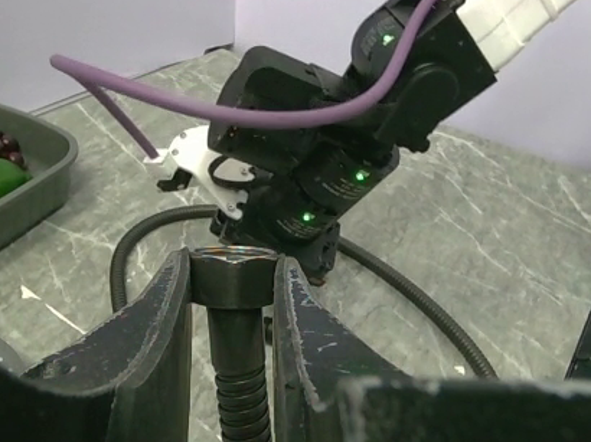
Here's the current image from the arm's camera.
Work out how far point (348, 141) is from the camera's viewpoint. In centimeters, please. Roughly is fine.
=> 36 cm
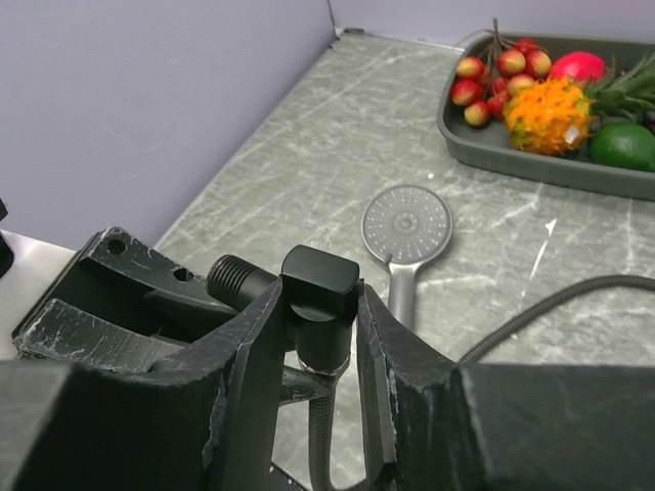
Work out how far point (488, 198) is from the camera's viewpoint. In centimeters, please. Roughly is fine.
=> 56 cm
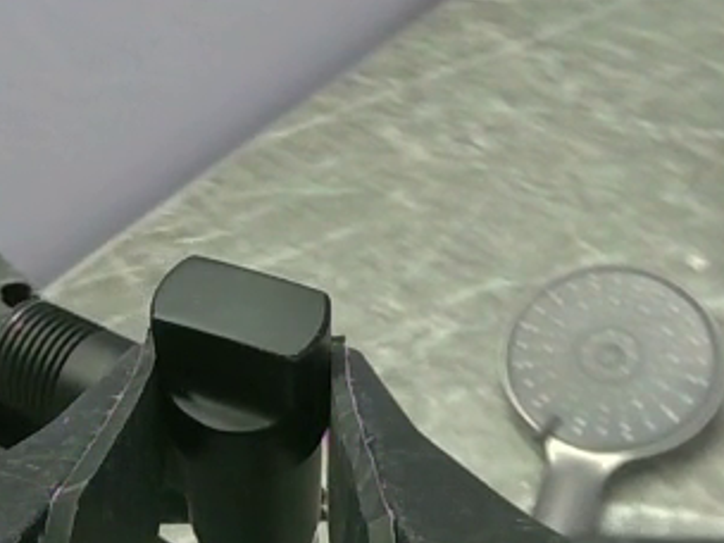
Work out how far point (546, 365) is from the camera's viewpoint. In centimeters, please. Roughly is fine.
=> 55 cm
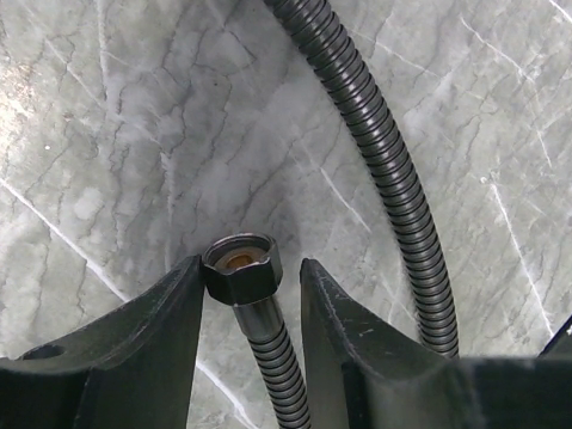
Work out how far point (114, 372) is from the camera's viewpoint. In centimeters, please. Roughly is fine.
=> 6 cm
